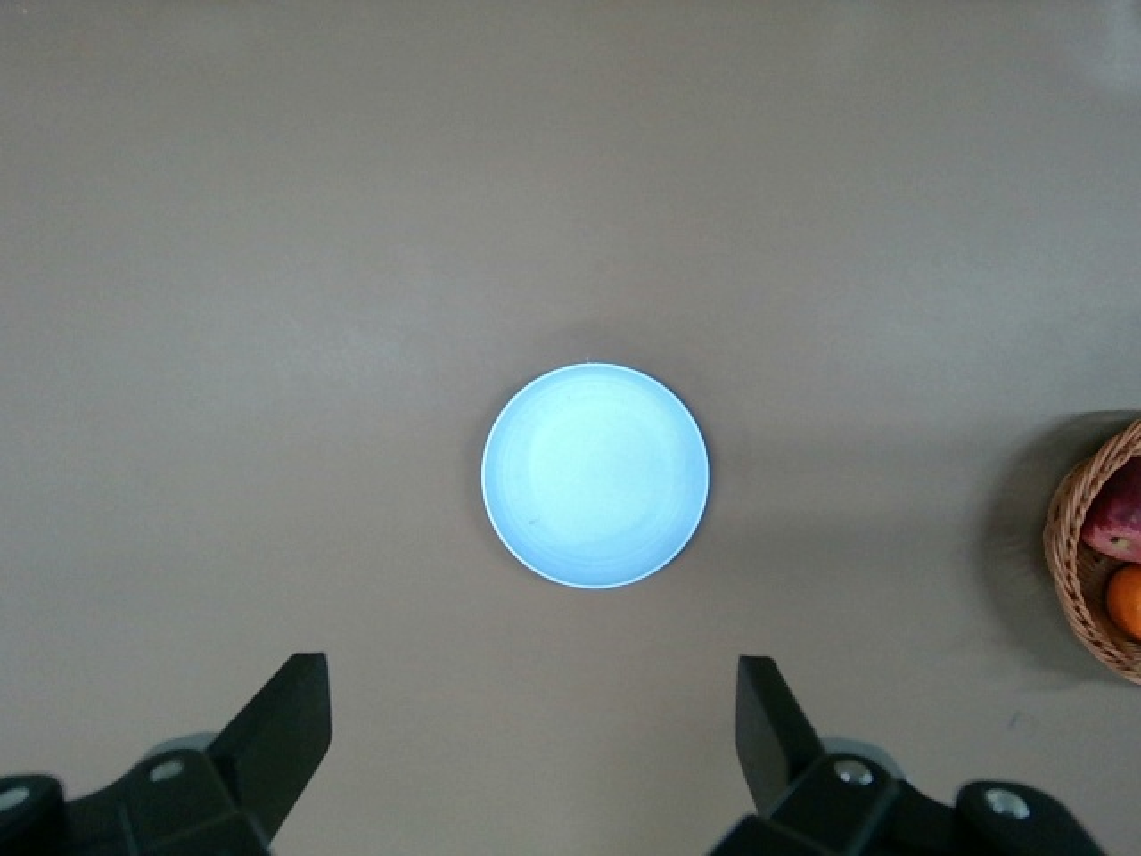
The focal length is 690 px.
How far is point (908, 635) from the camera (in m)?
0.638
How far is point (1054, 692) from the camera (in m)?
0.640
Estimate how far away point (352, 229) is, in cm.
61.4
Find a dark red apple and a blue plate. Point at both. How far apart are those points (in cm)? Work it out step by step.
Dark red apple: at (1111, 530), depth ~ 56.4 cm
Blue plate: at (596, 462), depth ~ 62.3 cm
Offset in the image plane ~ 42.7 cm
Depth offset = 62.3 - 56.4 = 5.9 cm
Distance = sqrt(offset in the image plane**2 + depth offset**2) = sqrt(42.7**2 + 5.9**2) = 43.1 cm
